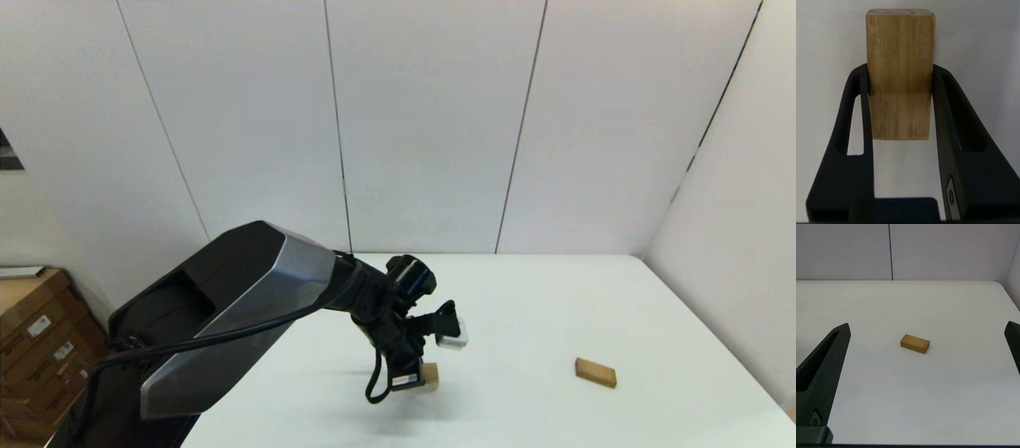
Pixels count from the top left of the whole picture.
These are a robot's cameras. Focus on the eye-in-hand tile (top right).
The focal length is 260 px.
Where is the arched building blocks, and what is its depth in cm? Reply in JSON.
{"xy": [899, 72], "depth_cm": 11.4}
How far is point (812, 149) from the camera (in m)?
0.168
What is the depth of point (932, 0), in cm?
13.2
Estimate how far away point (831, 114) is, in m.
0.159
